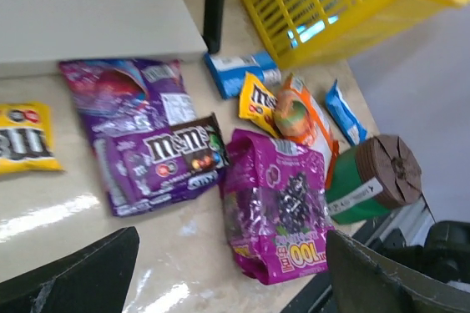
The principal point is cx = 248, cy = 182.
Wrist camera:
(1) Using camera axes x forward, y left, z up, what displacement in cm would take the gripper's fingertips to the blue packet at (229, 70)?
Solution: (27.5, 1.7, 17.0)
(2) I'm trying to figure out where the brown lid is compared to the tips of the gripper fingers. Can you give me x, y, z in cm? The axes follow the camera: x forward, y left, z up.
Solution: (30.0, -19.8, 5.6)
